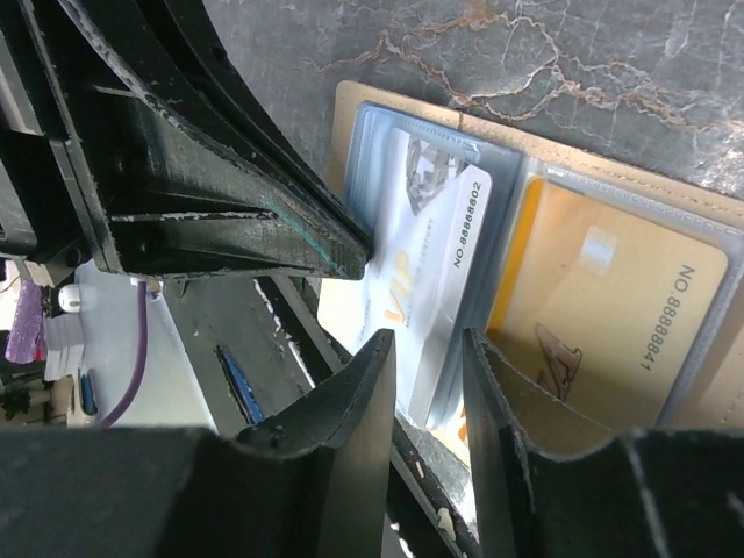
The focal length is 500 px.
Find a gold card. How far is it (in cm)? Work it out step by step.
Position in the image: (608, 279)
Edges: (503, 273), (690, 348)
Size in the image = √((690 - 503)² + (348 - 273)²) = 201 px
Physical size ≈ 5.2 cm
Distance = focal length × physical size / size in the image = 500 × 5.2 / 201 = 12.9 cm
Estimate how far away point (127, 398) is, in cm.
35.0
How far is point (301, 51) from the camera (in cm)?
22.8
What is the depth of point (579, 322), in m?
0.13
